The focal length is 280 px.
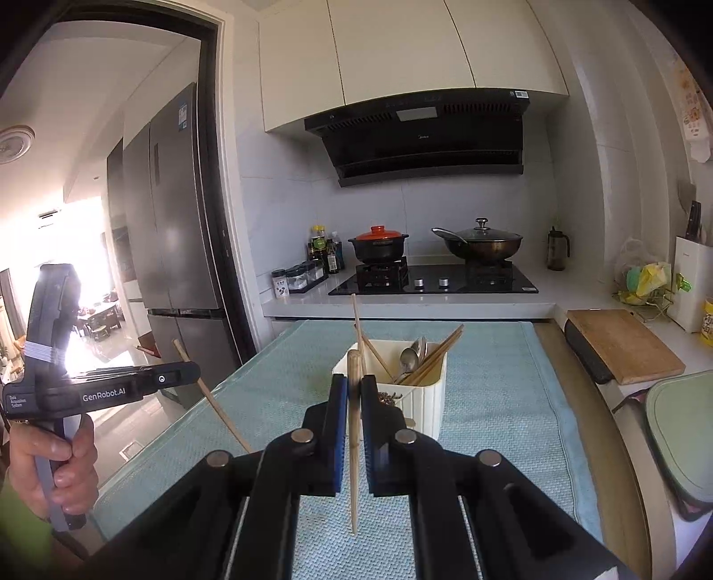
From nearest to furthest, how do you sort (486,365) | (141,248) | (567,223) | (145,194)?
(486,365), (567,223), (145,194), (141,248)

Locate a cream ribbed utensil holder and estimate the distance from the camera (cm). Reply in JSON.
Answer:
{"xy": [424, 402], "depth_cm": 34.1}

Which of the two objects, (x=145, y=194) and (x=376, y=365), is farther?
(x=145, y=194)

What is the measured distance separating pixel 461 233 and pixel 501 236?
154 millimetres

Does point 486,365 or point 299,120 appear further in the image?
point 299,120

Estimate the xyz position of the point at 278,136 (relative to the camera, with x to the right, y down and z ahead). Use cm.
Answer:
(-34.2, -80.0, 106.2)

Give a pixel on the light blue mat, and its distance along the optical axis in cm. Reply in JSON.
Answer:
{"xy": [499, 402], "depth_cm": 43.3}

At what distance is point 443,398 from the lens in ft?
1.290

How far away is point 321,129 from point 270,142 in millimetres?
241

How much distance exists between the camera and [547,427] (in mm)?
338

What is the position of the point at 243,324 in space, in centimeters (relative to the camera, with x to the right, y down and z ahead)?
(-42.2, 6.2, 100.6)

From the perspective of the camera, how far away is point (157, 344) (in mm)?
1442

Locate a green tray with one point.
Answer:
(682,428)

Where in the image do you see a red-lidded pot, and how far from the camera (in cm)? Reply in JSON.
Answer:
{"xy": [378, 243], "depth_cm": 103.0}

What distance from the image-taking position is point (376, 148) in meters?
1.049

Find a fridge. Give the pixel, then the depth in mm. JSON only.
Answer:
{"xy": [178, 232], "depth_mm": 1004}

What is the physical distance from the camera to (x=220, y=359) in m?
1.162

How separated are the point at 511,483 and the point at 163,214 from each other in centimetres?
143.0

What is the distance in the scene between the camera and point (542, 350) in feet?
1.791

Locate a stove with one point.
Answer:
(432, 279)

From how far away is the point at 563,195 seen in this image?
85.7 centimetres

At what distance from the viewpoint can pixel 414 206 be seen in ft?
4.072

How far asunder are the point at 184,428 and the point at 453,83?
4.177ft
